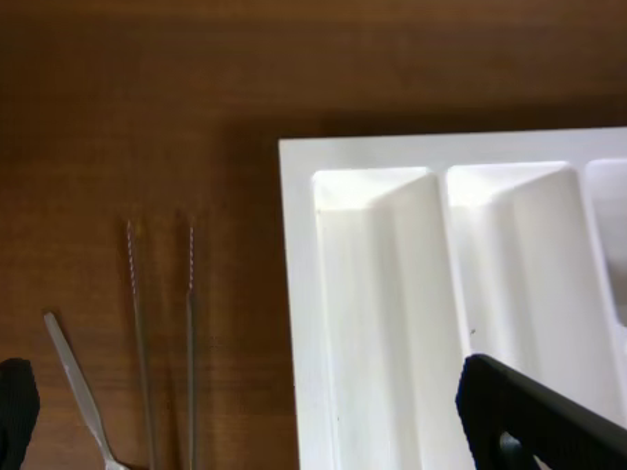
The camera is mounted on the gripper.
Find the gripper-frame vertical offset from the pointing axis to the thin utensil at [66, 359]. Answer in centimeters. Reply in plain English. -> The up/down offset of the thin utensil at [66, 359] from the tool axis, in the gripper's own frame, is 13 cm down.
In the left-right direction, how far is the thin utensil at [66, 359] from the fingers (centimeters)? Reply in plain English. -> With respect to the gripper tips, the lateral displacement of the thin utensil at [66, 359] is 11 cm to the left.
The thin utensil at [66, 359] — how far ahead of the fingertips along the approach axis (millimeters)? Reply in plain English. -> Ignoring sideways offset, the thin utensil at [66, 359] is ahead of the fingertips along the gripper's axis by 142 mm.
